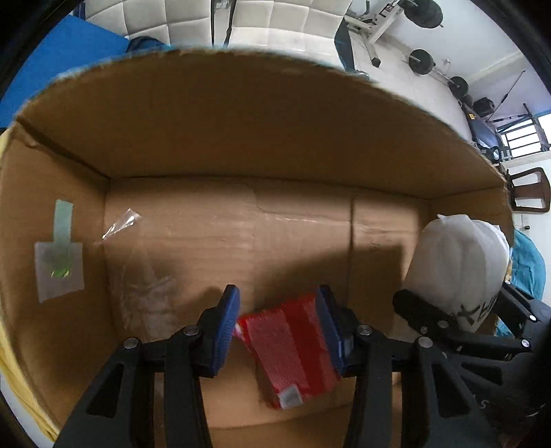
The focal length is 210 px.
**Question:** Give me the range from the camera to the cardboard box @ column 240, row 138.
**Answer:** 92 mm

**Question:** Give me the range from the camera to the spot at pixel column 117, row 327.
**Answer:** 122 mm

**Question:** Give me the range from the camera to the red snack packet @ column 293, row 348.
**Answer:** 131 mm

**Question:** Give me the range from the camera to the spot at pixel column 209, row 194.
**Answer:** 143 mm

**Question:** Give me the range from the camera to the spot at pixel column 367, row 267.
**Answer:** 173 mm

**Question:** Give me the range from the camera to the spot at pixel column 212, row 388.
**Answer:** 140 mm

